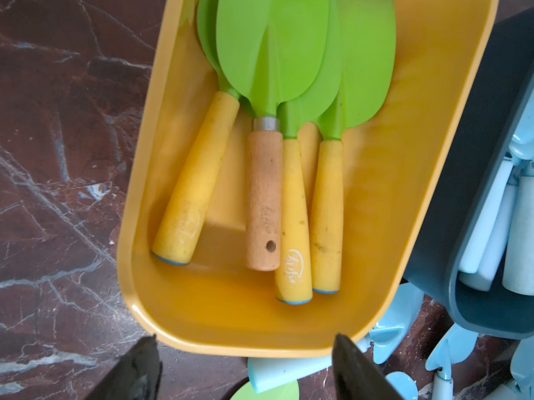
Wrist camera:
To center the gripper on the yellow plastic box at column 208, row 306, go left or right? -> left
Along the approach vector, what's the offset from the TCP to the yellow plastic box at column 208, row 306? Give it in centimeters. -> 5.1
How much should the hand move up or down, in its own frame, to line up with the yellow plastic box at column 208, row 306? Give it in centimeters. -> down by 3.5
